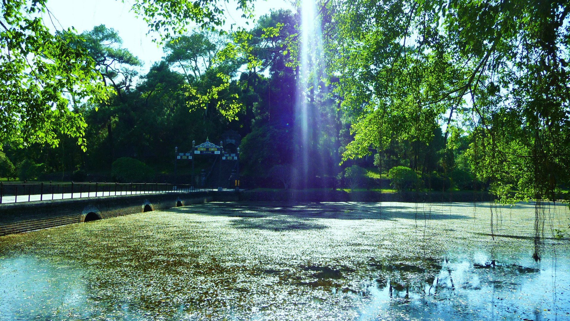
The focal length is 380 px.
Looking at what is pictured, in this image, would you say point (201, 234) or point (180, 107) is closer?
point (201, 234)

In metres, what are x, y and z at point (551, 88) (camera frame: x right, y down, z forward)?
(2.81, -0.76, 4.03)

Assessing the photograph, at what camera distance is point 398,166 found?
92.8ft

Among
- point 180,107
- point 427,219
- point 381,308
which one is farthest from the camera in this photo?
point 180,107

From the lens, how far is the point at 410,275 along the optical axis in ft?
19.8

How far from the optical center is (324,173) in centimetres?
3494

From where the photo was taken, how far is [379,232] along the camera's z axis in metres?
11.2

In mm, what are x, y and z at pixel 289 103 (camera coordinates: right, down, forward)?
(414, -5147, 34406)

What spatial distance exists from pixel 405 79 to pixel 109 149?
36965 mm

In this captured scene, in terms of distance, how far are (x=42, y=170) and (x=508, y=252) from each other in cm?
3703

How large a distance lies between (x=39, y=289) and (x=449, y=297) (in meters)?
5.38

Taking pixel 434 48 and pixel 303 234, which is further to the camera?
pixel 303 234

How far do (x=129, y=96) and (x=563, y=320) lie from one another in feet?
128

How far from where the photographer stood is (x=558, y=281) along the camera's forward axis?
5727 mm

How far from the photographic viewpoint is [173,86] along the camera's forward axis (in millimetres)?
38000

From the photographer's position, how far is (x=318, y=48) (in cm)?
779

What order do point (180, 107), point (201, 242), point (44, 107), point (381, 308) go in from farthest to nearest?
point (180, 107) > point (201, 242) > point (44, 107) > point (381, 308)

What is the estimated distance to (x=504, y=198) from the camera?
325 inches

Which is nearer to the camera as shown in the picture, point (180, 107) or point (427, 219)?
point (427, 219)

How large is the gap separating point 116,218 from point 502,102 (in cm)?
1338

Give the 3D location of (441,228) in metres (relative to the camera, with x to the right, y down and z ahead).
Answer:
(5.14, 2.22, 12.54)

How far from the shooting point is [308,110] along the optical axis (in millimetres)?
33906

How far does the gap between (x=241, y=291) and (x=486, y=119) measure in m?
4.00
